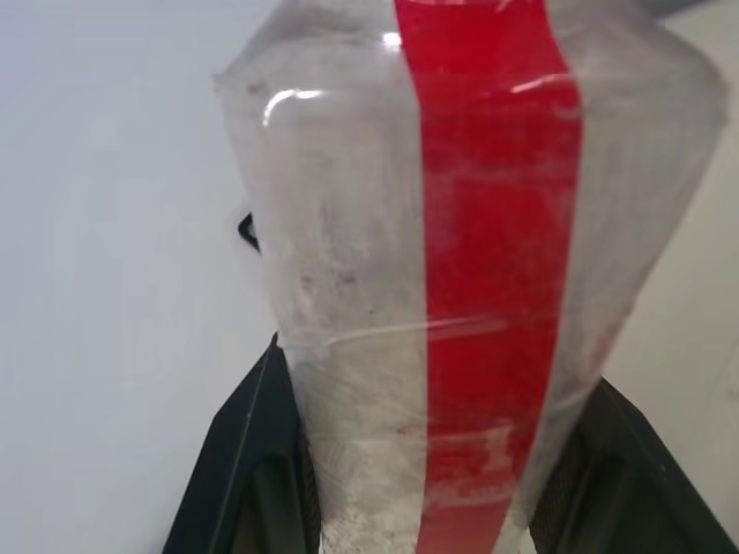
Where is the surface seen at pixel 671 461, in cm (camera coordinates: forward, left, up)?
(6.4, -4.2, -2.5)

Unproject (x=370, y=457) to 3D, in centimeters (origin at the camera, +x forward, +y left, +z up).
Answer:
(6.4, 0.0, -2.5)

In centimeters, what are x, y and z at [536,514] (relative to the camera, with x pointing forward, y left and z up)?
(7.0, -2.6, -3.6)

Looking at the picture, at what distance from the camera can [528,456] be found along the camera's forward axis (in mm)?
65

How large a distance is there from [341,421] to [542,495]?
3.4 centimetres

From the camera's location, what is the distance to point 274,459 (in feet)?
0.198

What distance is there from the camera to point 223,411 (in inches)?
2.77

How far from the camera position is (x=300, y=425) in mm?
67

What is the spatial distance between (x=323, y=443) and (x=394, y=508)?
0.57 inches

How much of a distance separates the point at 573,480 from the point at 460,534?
0.063 feet

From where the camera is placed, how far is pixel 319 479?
0.069 meters

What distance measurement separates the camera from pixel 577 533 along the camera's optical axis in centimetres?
6.5

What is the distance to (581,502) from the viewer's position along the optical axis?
0.064m

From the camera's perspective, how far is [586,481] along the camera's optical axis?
0.207 feet

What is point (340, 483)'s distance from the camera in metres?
0.068
